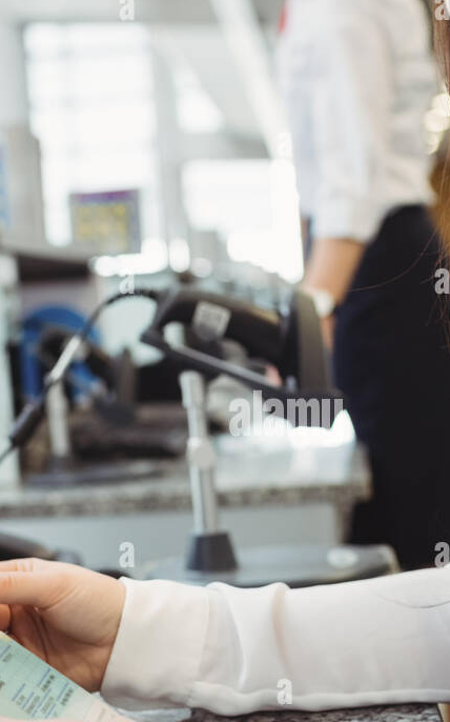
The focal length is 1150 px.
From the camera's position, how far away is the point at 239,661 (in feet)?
2.48

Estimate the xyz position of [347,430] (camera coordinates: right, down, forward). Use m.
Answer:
(0.29, 0.16, 2.67)

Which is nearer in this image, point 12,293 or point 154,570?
point 154,570

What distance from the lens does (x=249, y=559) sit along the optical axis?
1223 millimetres

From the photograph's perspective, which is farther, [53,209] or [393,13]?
[53,209]

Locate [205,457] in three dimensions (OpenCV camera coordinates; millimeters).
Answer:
(-20, 98, 1167)

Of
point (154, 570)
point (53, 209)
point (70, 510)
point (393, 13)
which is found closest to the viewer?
point (154, 570)

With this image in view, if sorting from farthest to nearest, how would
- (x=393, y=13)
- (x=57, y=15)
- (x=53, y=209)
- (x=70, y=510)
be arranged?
(x=57, y=15)
(x=53, y=209)
(x=393, y=13)
(x=70, y=510)

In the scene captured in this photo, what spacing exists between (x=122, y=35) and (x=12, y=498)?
28.0 ft

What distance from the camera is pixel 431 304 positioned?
206cm

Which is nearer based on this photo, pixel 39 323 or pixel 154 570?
pixel 154 570

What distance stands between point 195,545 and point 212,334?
23 centimetres

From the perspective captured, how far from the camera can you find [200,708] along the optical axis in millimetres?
762

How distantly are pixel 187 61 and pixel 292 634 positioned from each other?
9703 mm

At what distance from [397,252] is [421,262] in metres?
0.06

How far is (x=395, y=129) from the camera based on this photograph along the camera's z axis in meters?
2.11

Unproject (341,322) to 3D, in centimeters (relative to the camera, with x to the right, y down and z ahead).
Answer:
(21, -7, 210)

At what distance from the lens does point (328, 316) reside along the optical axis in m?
1.98

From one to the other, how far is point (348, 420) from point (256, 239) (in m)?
7.83

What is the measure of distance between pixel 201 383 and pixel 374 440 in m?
0.87

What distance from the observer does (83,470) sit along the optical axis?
6.21 ft

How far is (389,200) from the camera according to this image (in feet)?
6.82

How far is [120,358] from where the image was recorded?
194 centimetres
